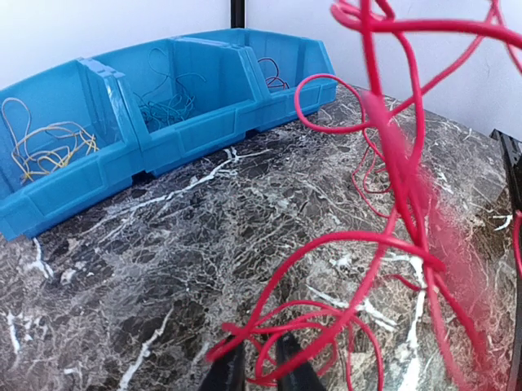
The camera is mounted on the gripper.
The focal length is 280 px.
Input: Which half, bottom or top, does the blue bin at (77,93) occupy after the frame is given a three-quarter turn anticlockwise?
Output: Top
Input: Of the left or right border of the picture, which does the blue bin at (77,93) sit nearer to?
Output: Left
